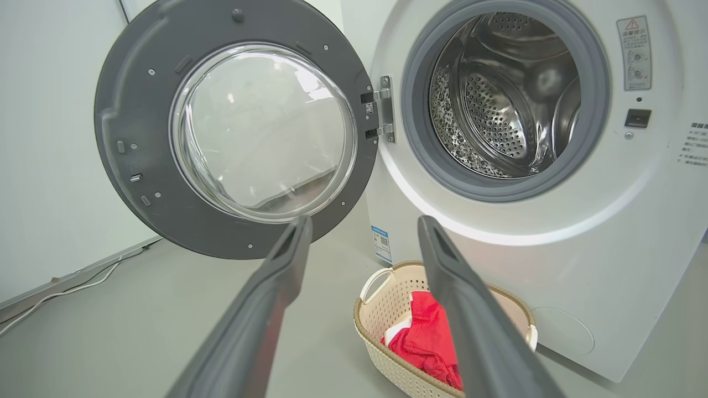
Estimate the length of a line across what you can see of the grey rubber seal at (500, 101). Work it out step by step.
Actual size ≈ 28.1 cm
Endpoints: (400, 101), (609, 101)
Size in pixels = 609 - 400 = 209 px
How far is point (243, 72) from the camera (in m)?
0.355
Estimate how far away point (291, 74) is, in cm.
38.7
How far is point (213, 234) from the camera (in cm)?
40.1
